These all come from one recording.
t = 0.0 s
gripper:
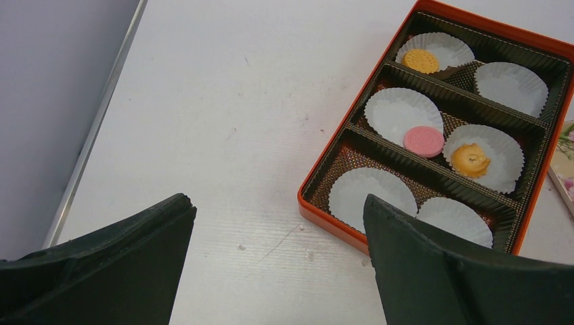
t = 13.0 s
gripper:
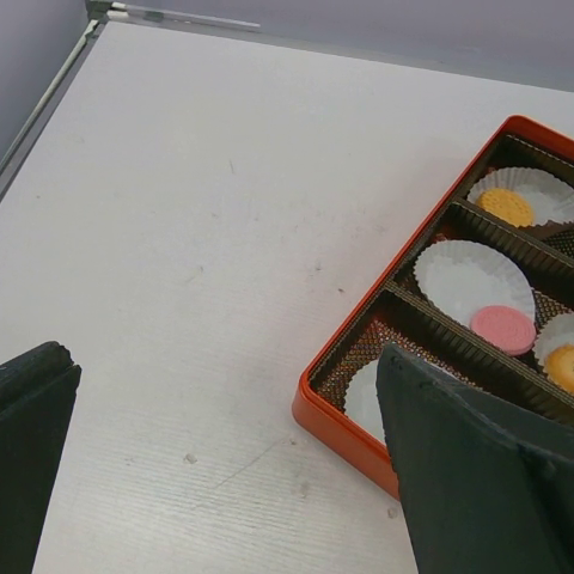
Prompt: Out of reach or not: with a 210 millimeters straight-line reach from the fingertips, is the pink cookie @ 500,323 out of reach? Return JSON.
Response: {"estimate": true}

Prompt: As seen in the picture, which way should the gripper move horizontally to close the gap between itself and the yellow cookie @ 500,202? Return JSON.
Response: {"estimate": "right"}

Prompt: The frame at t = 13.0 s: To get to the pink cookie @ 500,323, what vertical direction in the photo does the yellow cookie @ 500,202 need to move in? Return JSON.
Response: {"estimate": "down"}

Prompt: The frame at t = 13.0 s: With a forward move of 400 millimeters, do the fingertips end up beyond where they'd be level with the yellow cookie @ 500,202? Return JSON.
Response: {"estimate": true}

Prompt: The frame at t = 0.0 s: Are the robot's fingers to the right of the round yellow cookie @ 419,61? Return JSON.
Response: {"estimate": false}

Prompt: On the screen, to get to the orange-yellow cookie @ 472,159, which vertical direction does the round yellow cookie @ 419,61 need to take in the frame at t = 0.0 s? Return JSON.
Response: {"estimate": "down"}

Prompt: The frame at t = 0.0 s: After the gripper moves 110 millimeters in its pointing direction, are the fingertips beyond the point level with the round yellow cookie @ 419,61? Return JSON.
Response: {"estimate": false}

